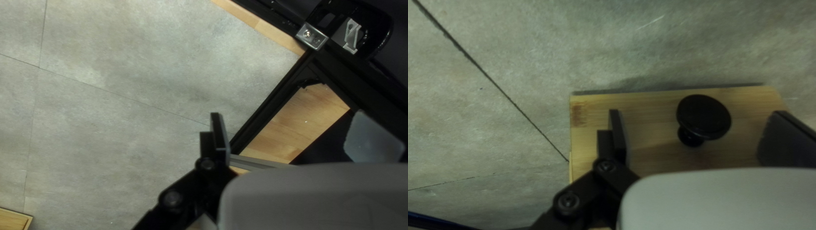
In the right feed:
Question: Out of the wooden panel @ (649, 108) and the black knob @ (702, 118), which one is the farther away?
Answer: The wooden panel is further away.

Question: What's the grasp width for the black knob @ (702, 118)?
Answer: About 0.031 meters across.

